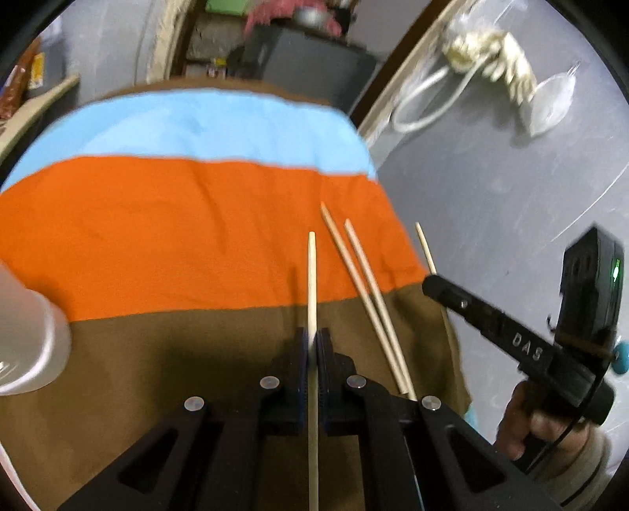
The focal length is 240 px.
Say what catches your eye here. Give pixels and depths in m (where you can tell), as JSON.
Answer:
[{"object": "pale plastic cup", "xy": [28, 346]}, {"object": "striped cloth", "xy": [177, 236], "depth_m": 0.153}]

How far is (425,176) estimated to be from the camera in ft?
2.32

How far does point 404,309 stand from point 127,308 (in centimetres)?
22.1

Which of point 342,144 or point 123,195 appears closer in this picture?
point 123,195

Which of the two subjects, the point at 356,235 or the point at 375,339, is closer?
the point at 375,339

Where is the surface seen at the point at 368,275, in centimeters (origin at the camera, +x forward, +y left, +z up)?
(21.1, -5.1, -0.2)

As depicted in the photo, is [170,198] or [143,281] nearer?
[143,281]

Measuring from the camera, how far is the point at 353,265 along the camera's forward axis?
0.687 feet

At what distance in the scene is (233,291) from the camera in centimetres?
15.4

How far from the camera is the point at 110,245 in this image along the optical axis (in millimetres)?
125

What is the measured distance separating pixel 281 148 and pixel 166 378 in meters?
0.25

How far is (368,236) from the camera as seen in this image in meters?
0.24

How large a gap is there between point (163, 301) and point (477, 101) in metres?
0.87

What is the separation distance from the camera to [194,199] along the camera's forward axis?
0.17 metres

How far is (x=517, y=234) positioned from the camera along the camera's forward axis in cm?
46.2

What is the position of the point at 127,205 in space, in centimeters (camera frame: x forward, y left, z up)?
(14.1, 14.1, 5.2)

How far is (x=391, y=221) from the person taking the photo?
280 millimetres

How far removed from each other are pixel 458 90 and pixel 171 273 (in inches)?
32.07
